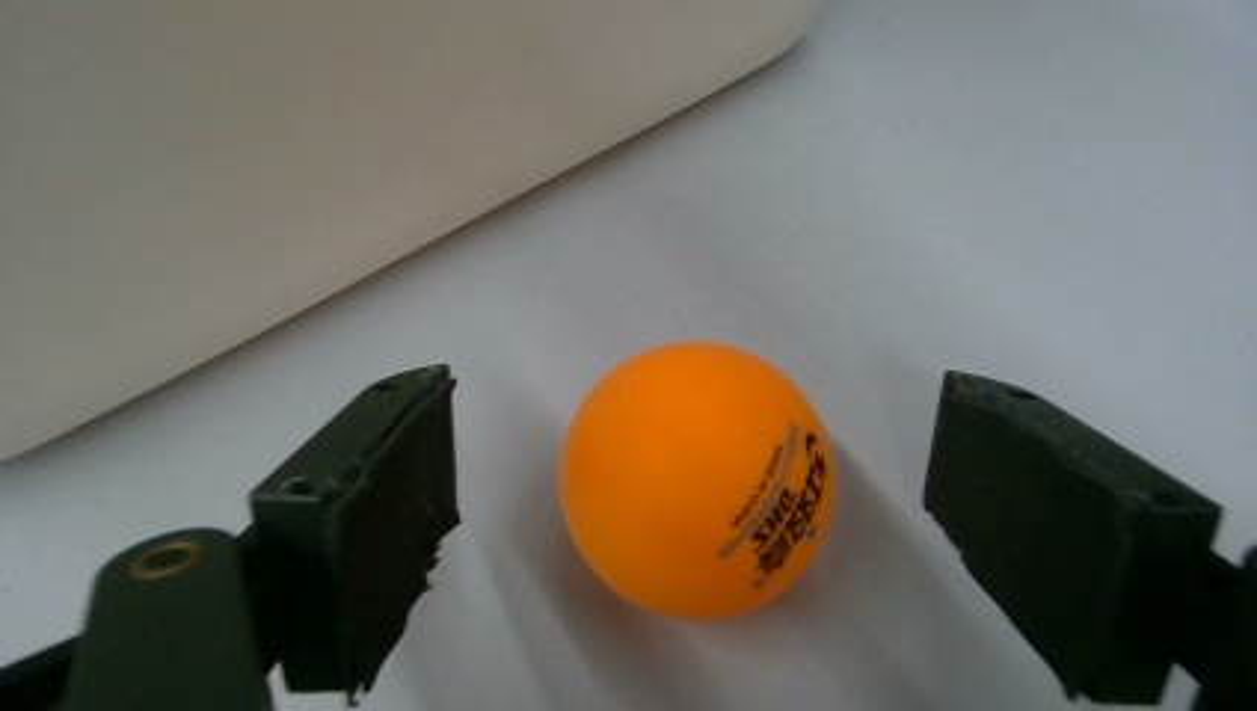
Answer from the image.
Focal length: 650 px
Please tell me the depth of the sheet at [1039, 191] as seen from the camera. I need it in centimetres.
15.1 centimetres
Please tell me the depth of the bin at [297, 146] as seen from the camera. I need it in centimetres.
10.6 centimetres
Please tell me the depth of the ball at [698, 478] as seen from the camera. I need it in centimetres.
8.0 centimetres
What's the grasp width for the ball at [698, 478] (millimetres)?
38 millimetres
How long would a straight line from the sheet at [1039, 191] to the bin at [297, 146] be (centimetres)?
15.8 centimetres
